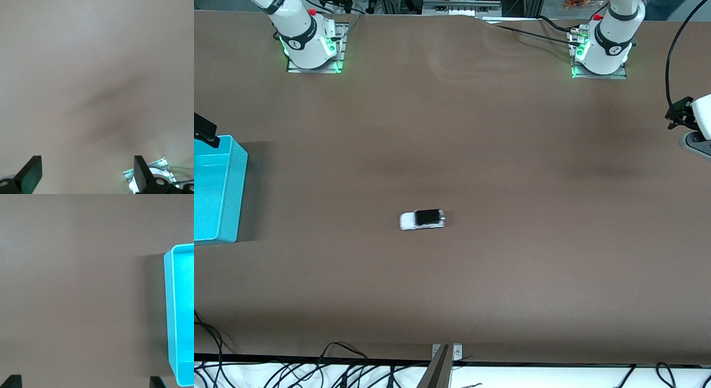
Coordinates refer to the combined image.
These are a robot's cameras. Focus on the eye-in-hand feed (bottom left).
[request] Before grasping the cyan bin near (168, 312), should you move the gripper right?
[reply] yes
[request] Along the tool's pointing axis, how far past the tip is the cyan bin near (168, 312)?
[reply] ~37.1cm
